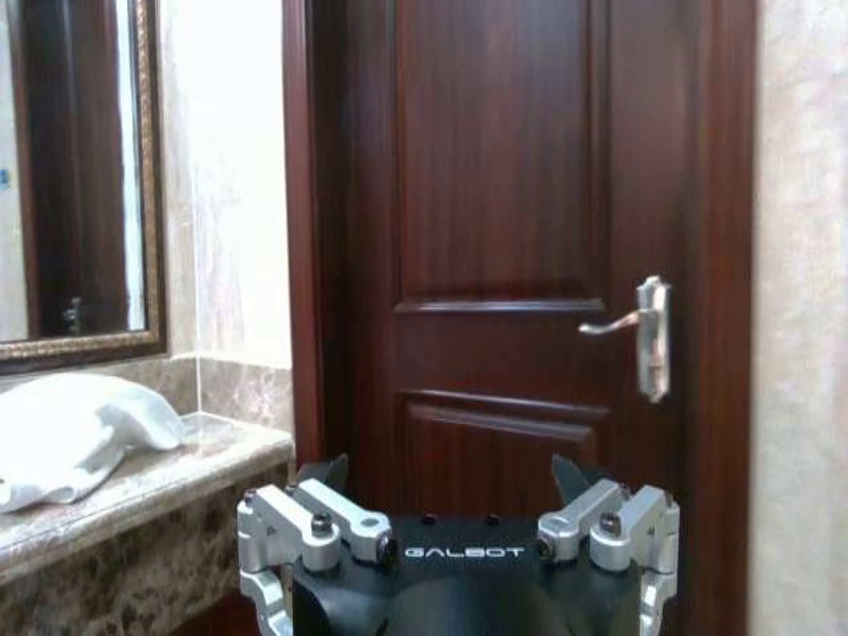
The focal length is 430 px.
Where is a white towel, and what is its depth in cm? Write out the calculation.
Location: (73, 429)
Edge pixels: (78, 373), (95, 488)
Size in the image = sqrt((95 - 78)**2 + (488 - 373)**2) = 116 px
True size ~ 18.8 cm
Depth = focal length * true size / size in the image = 430 * 18.8 / 116 = 69.7 cm
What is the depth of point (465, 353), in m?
0.854
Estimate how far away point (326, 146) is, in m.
0.926
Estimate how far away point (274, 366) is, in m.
0.980
